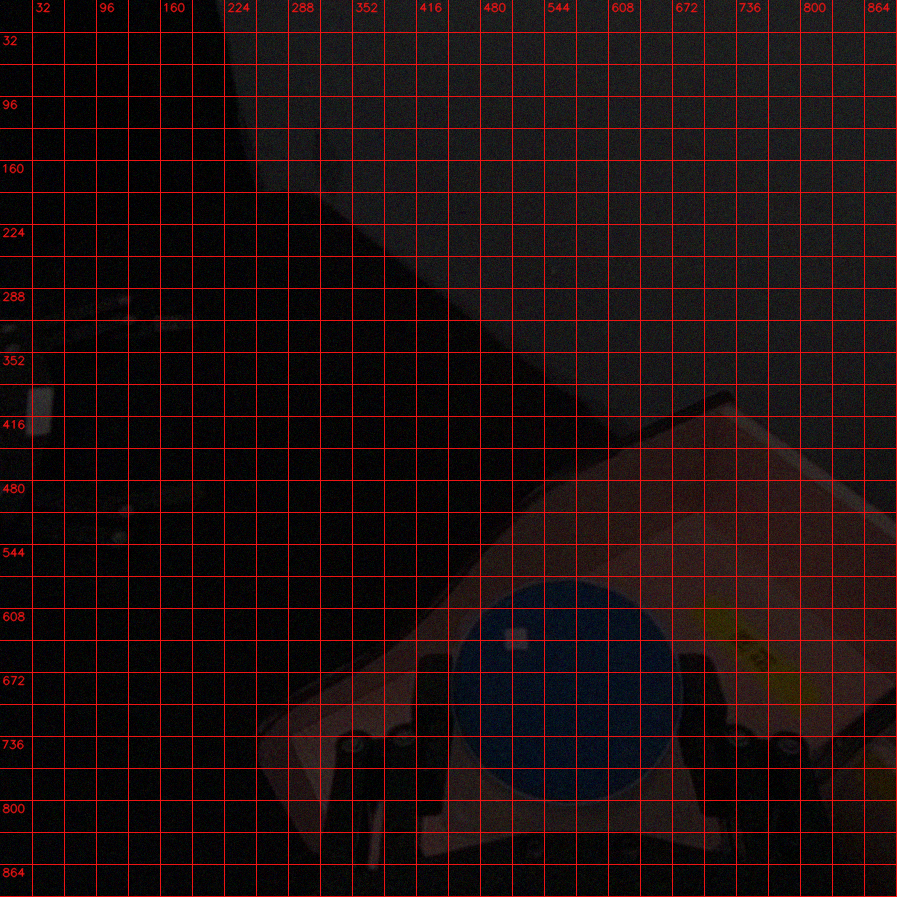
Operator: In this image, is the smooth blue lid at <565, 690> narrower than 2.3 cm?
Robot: No
